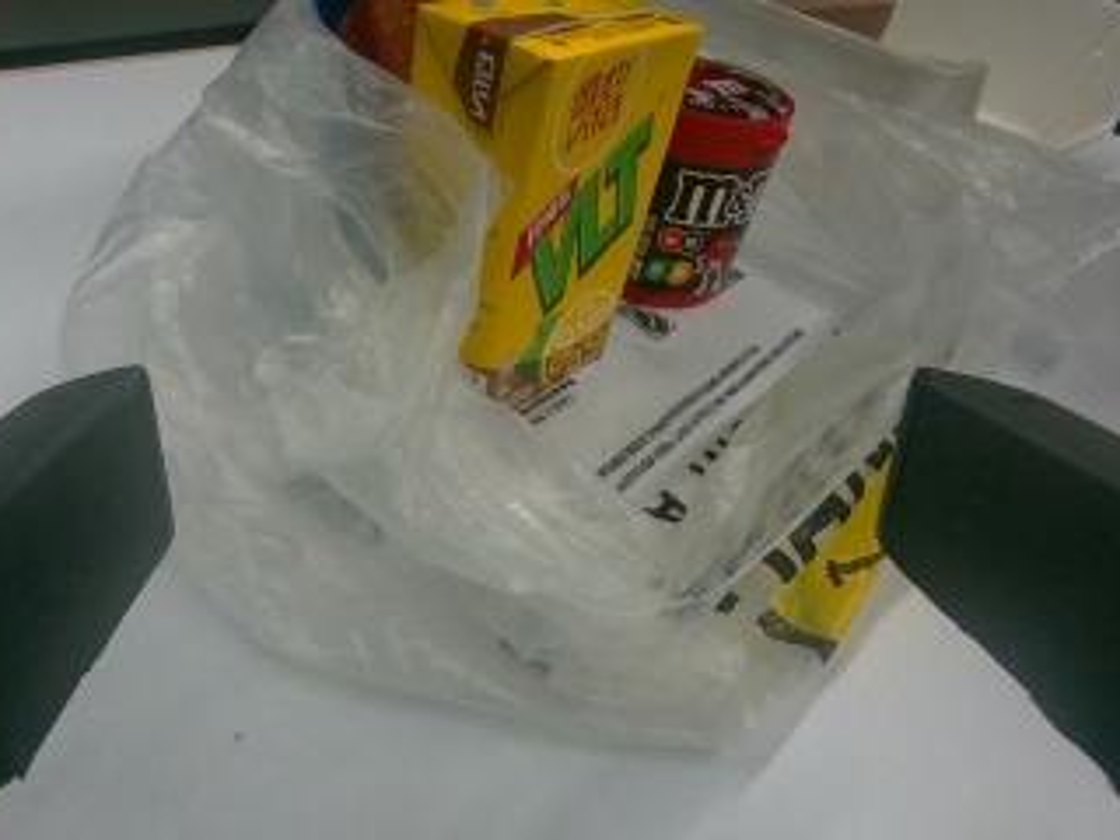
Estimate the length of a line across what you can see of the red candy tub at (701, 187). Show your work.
True size ≈ 8.5 cm
Opposite edges: (678, 305), (748, 71)
Size in the image = sqrt((748 - 678)^2 + (305 - 71)^2) = 244 px
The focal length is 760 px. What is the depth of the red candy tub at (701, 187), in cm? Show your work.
Depth = focal length * true size / size in the image = 760 * 8.5 / 244 = 26.5 cm
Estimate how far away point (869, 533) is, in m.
0.19
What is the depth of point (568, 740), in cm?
16.1
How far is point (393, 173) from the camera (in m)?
0.18
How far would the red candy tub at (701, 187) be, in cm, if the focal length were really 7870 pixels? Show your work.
Depth = focal length * true size / size in the image = 7870 * 8.5 / 244 = 274.2 cm
